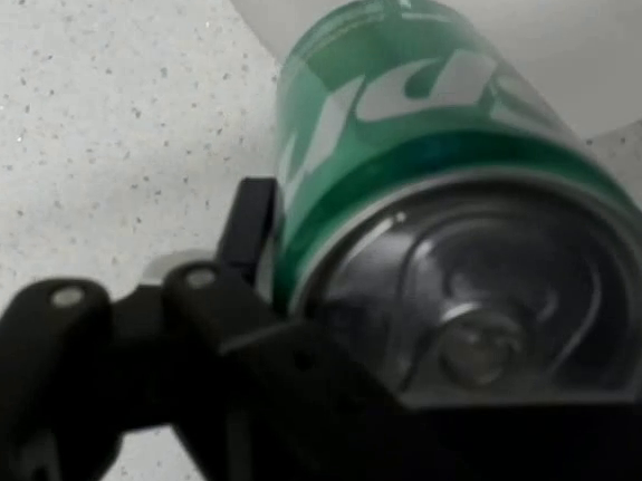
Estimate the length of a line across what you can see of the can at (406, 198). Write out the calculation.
Physical size ≈ 5.6 cm
Edges: (281, 194), (637, 208)
Apparent size = √((637 - 281)² + (208 - 194)²) = 356 px
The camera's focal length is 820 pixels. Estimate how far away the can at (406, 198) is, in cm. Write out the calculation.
Depth = focal length × physical size / apparent size = 820 × 5.6 / 356 = 12.9 cm
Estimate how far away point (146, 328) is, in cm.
11.8
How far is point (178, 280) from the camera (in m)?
0.121
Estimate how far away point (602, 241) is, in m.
0.123
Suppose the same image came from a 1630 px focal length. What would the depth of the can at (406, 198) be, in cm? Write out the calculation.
Depth = focal length × physical size / apparent size = 1630 × 5.6 / 356 = 25.6 cm
